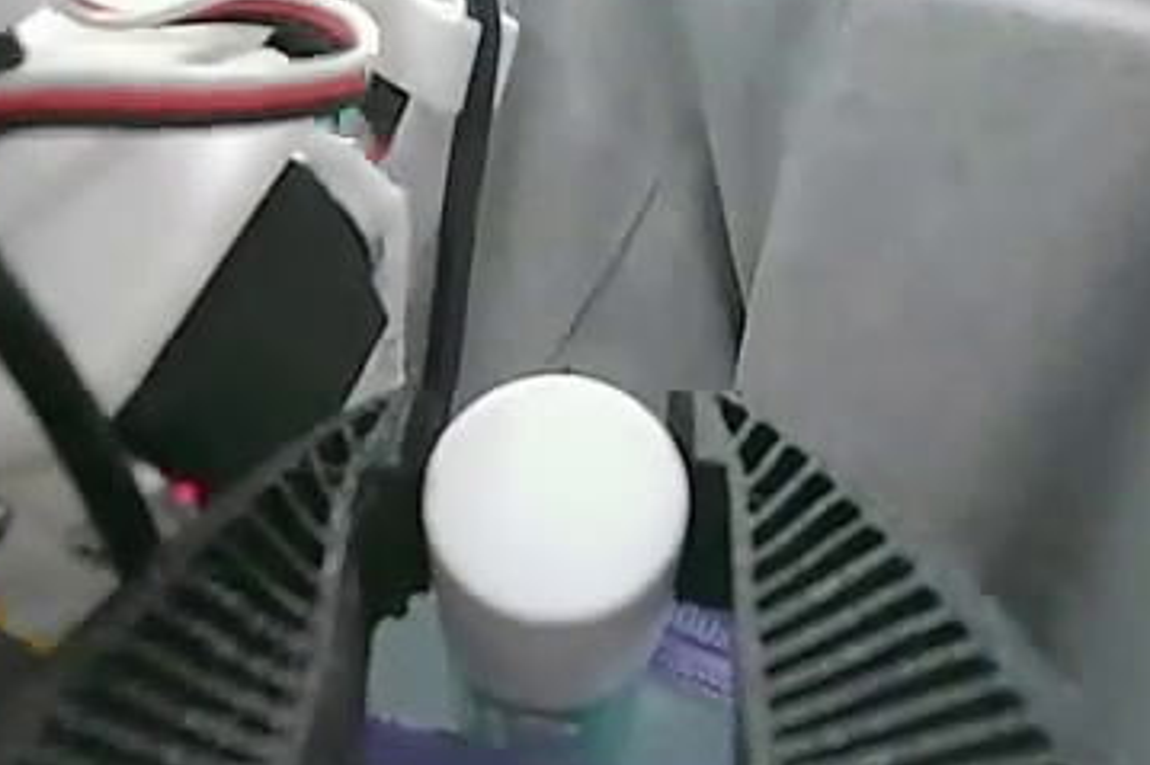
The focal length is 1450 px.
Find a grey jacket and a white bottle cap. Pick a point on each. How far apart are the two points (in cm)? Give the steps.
Grey jacket: at (1129, 296), depth: about 52.4 cm
White bottle cap: at (552, 491), depth: about 11.7 cm
Difference across the image: about 19.4 cm
Depth difference = 52.4 - 11.7 = 40.7 cm
Distance = sqrt(difference across the image^2 + depth difference^2) = sqrt(19.4^2 + 40.7^2) = 45.1 cm
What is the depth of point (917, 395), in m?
0.544
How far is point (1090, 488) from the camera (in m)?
0.549
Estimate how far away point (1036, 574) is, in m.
0.565
